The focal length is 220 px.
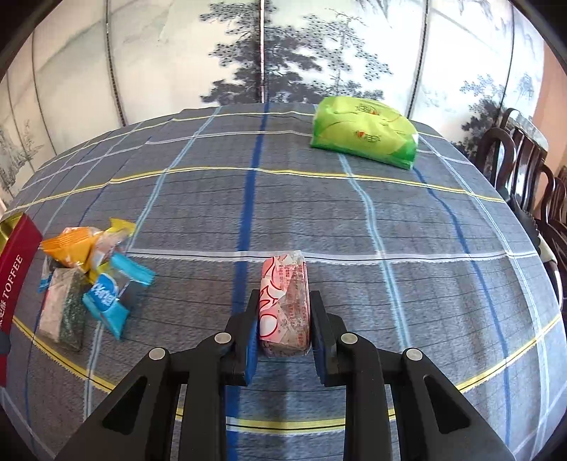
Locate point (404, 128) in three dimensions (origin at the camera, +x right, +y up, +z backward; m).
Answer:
(0.151, 0.141, -0.218)

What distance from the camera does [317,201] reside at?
0.190 m

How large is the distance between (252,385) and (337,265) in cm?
9.5

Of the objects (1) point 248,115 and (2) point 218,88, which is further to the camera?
(2) point 218,88

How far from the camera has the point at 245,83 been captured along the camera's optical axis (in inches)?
18.67

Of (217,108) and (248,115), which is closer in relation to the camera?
(248,115)

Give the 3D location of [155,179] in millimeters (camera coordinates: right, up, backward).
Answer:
(-150, 71, -215)

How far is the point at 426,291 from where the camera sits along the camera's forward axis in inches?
5.25

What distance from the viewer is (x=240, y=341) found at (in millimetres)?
76

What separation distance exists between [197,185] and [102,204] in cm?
13.0

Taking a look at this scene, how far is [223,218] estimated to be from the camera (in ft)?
0.572

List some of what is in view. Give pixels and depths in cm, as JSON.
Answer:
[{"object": "painted screen", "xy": [284, 53], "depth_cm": 41.1}, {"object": "pink-and-white wrapped snack", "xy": [285, 298], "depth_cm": 10.0}, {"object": "green tissue pack", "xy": [365, 136], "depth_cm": 22.2}, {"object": "cloth", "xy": [248, 199], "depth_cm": 19.0}]

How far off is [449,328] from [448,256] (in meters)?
0.069

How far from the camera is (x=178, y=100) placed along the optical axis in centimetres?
49.8

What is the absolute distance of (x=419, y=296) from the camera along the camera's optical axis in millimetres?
131

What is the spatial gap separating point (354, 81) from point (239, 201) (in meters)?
0.580

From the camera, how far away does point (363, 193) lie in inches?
7.90

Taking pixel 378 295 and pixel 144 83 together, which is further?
pixel 144 83
